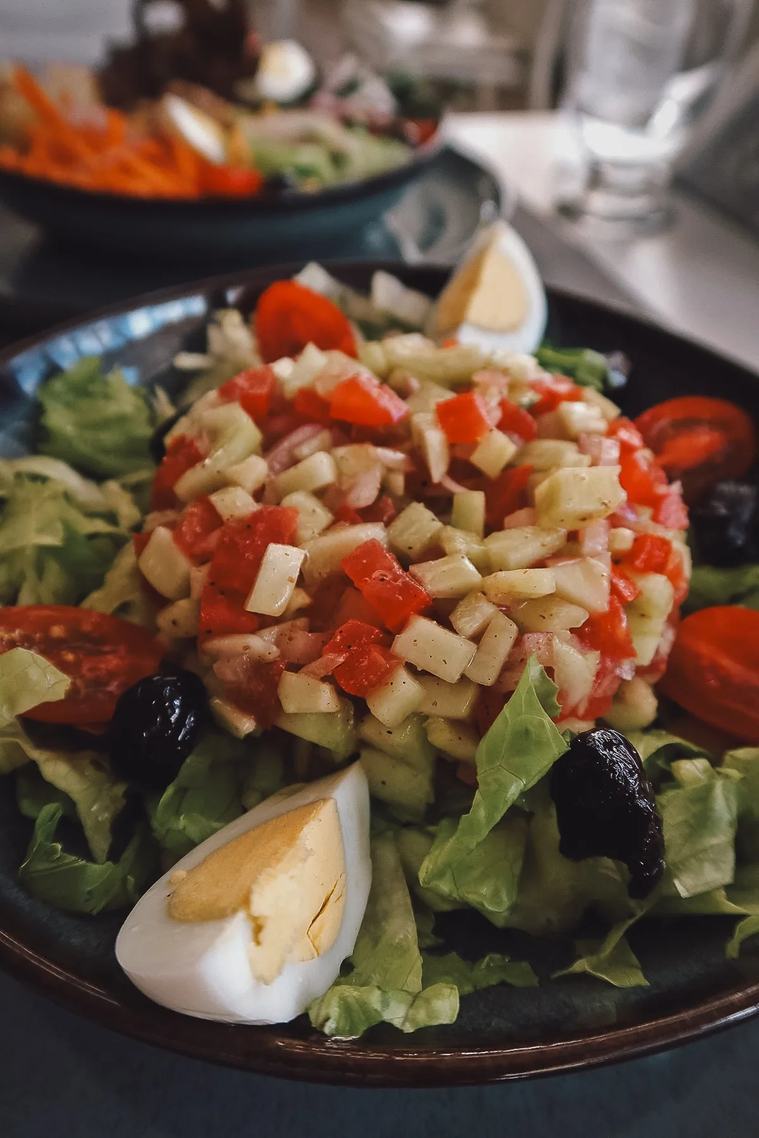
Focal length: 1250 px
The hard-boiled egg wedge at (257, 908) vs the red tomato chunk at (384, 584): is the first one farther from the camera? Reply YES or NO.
NO

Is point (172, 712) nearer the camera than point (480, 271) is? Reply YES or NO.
YES

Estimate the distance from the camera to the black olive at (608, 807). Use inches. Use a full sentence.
From the lens, the black olive at (608, 807) is about 8.5 inches away.

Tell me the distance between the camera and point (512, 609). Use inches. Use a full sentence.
The camera is separated from point (512, 609) by 9.4 inches.

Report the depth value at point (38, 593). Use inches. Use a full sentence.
The camera is separated from point (38, 593) by 10.7 inches.

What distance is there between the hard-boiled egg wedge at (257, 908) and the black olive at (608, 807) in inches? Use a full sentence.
The segment joining the hard-boiled egg wedge at (257, 908) and the black olive at (608, 807) has a length of 2.5 inches.

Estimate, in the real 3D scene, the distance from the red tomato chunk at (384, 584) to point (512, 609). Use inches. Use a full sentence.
As the crow flies, the red tomato chunk at (384, 584) to point (512, 609) is 1.0 inches.

